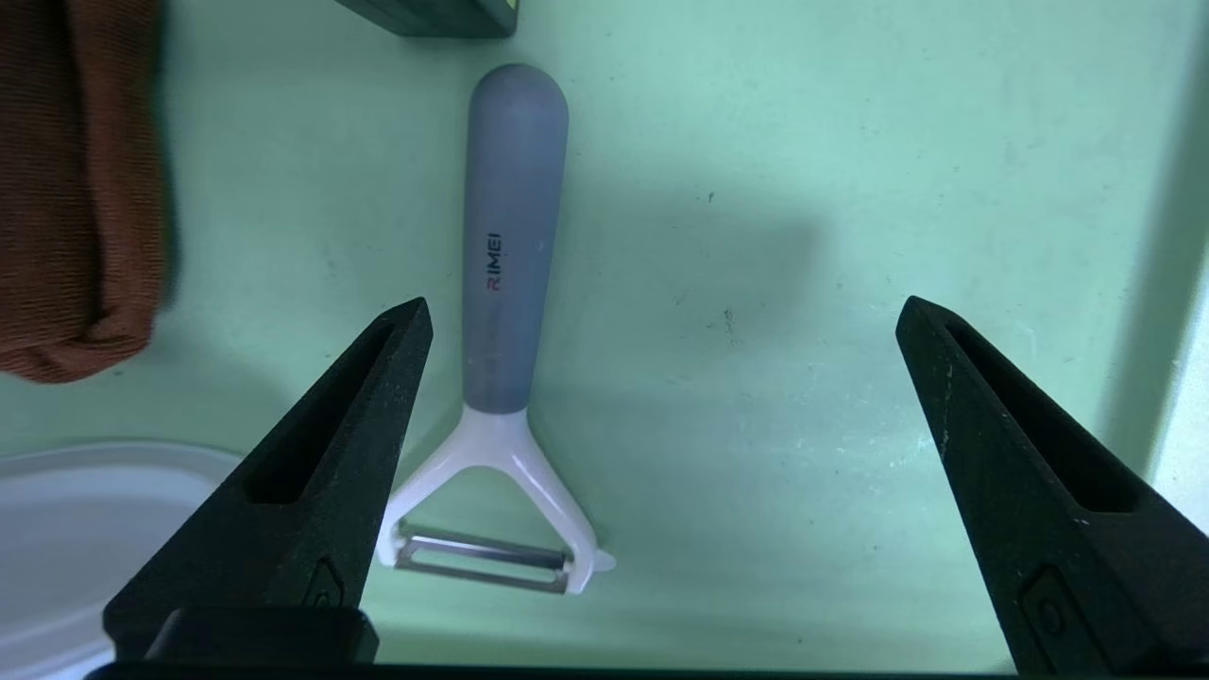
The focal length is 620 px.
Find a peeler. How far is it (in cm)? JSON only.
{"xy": [510, 282], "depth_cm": 15.2}
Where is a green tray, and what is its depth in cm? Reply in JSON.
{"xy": [849, 189], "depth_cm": 15.9}
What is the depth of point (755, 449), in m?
0.175
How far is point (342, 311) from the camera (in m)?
0.178
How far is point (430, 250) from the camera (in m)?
0.172
